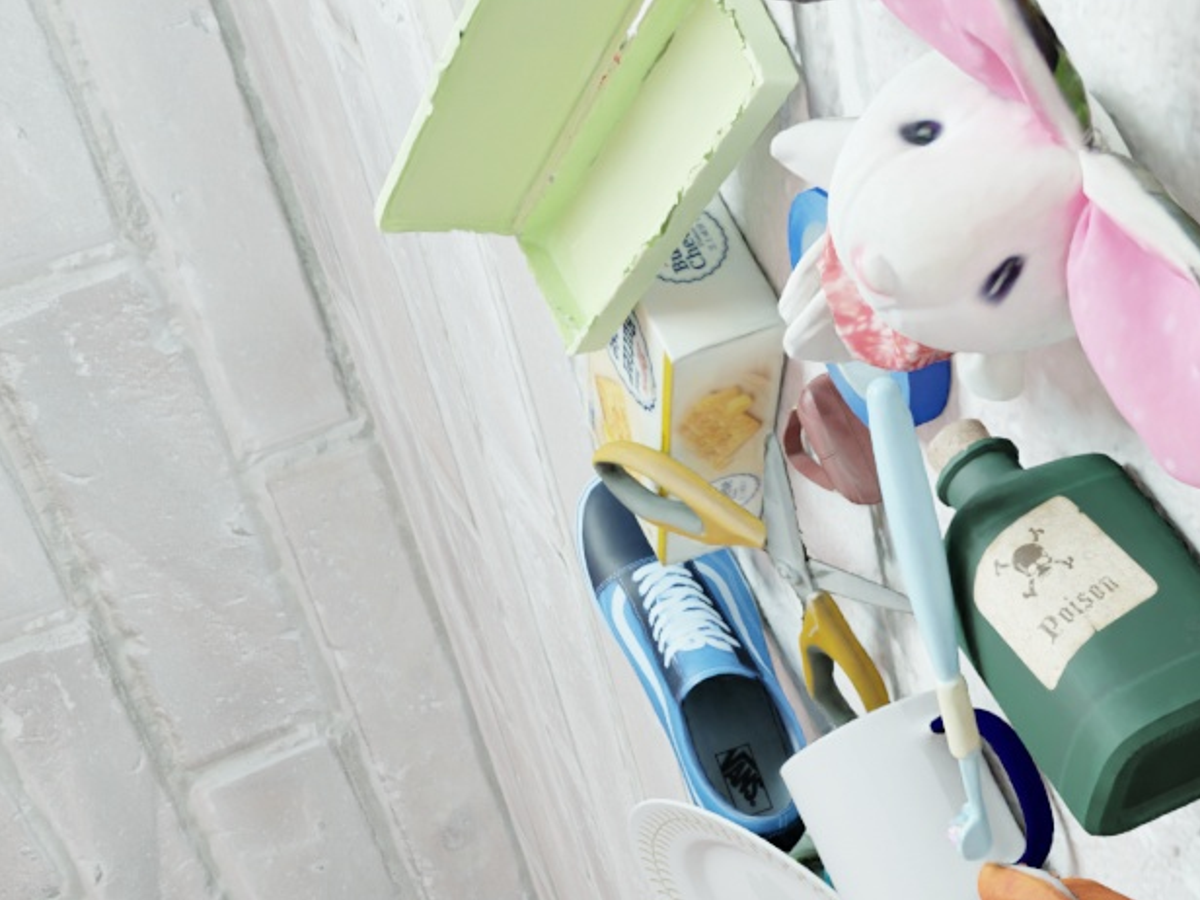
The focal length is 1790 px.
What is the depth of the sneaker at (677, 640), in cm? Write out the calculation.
Opposite edges: (598, 480), (780, 847)
True span across the line of sight ≈ 21.9 cm
Span in the image = √((780 − 598)² + (847 − 480)²) = 410 px
Distance = focal length × true span / span in the image = 1790 × 21.9 / 410 = 95.6 cm
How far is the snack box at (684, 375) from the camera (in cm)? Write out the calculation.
Opposite edges: (721, 199), (674, 458)
True span across the line of sight ≈ 12.6 cm
Span in the image = √((721 − 674)² + (458 − 199)²) = 263 px
Distance = focal length × true span / span in the image = 1790 × 12.6 / 263 = 85.8 cm
